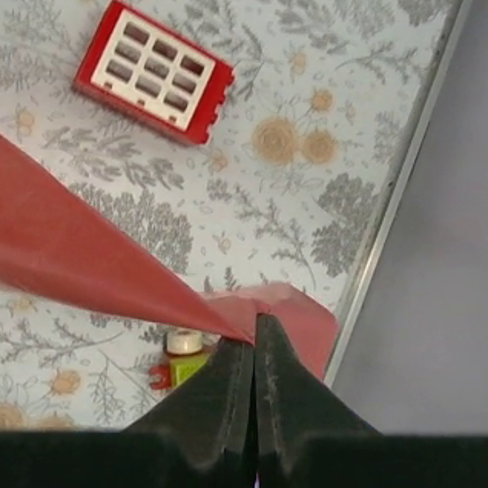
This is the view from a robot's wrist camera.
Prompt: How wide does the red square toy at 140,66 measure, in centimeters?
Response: 6.5 cm.

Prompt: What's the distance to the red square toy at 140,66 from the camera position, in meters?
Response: 0.415 m.

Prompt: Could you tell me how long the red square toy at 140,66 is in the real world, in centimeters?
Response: 9.8 cm.

